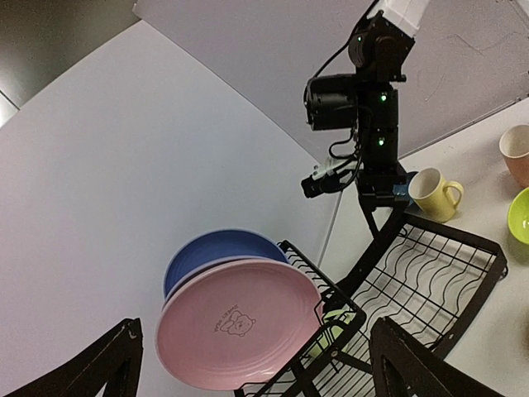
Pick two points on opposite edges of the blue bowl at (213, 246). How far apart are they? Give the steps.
Actual size ≈ 15.6 cm
Edges: (167, 270), (271, 241)
Size in pixels = √((271 − 167)² + (270 − 241)²) = 108 px
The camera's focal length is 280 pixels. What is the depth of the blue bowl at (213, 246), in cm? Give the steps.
Distance from the camera = focal length × actual size ÷ size in pixels = 280 × 15.6 ÷ 108 = 40.4 cm
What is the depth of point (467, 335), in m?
0.318
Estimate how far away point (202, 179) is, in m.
0.720
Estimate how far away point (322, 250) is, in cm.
85.2
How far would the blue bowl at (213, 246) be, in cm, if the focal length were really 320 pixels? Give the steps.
Distance from the camera = focal length × actual size ÷ size in pixels = 320 × 15.6 ÷ 108 = 46.2 cm
